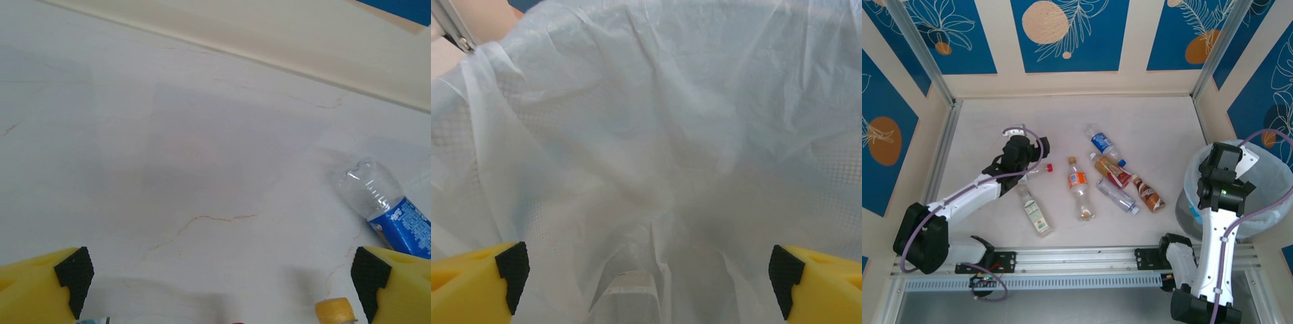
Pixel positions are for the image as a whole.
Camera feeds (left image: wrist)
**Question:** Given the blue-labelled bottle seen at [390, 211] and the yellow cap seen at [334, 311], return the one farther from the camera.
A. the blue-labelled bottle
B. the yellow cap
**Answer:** A

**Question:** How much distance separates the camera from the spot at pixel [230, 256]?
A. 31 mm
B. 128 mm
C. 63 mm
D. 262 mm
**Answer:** D

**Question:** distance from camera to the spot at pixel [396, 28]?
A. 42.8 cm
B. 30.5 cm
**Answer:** A

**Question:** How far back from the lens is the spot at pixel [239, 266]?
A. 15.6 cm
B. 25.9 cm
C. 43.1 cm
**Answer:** B

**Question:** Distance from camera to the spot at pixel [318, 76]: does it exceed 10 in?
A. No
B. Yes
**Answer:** B

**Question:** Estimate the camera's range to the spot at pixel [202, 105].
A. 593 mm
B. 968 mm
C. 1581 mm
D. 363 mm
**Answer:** D

